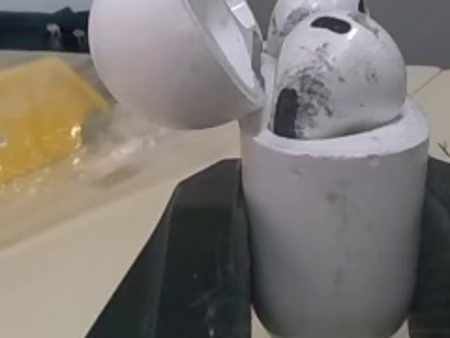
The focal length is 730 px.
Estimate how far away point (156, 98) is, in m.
0.075
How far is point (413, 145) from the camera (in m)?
0.075
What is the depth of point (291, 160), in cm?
7.3
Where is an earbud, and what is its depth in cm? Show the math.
Position in the image: (340, 66)
Opposite edges: (276, 76), (405, 76)
Apparent size = 405 - 276 = 129 px
Physical size ~ 1.4 cm
Depth = focal length * physical size / apparent size = 730 * 1.4 / 129 = 7.9 cm
